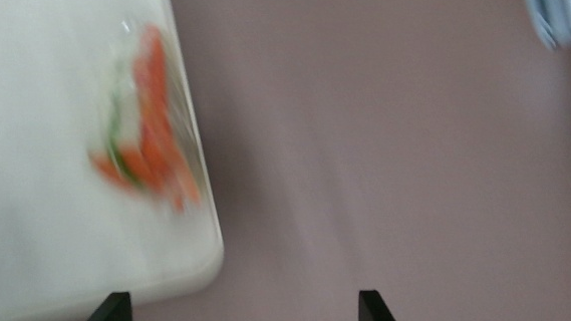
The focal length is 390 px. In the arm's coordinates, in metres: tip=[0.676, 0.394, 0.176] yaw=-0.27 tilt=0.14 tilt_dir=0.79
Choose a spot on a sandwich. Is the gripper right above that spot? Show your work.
Sandwich: pixel (144, 121)
Where the gripper would land: (250, 221)
Error right in the picture ≈ -0.077 m
Error up in the picture ≈ 0.083 m
Picture right, in the arm's axes = (cos(yaw), sin(yaw)) = (cos(-0.27), sin(-0.27)) = (0.964, -0.267)
Picture up, in the arm's axes = (-sin(yaw), cos(yaw)) = (0.267, 0.964)
Move = error right * picture right + error up * picture up = -0.077 * (0.964, -0.267) + 0.083 * (0.267, 0.964) = (-0.052, 0.101) m
Target = tip + move = (0.676, 0.394) + (-0.052, 0.101) = (0.624, 0.495) m
Distance to move = sqrt((-0.052)^2 + 0.101^2) = 0.114 m
Lined up (within 0.02 m)? 0.114 >= 0.02, so no
